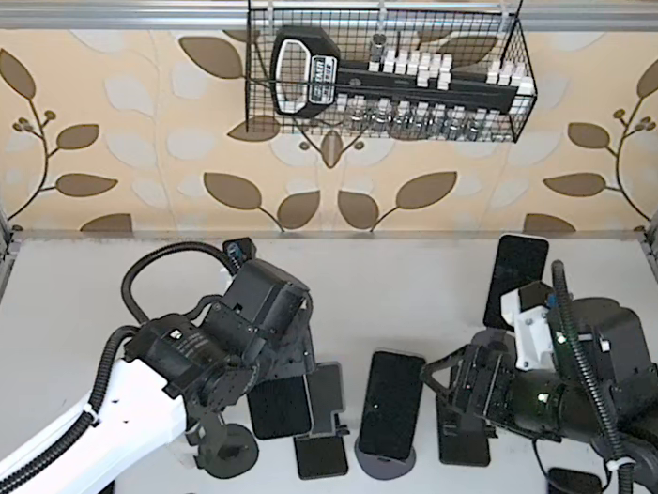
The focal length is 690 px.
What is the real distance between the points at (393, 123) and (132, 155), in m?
0.46
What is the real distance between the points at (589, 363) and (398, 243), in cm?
70.1
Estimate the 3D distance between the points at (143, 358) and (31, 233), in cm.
83.6
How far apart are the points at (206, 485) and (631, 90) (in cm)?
85.4
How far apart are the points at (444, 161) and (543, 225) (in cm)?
24.4
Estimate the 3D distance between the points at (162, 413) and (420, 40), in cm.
71.1
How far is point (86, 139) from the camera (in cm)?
113.0
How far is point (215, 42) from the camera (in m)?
0.98
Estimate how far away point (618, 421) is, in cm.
54.4
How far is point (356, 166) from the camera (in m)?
1.15
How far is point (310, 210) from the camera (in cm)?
123.1
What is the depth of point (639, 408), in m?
0.55
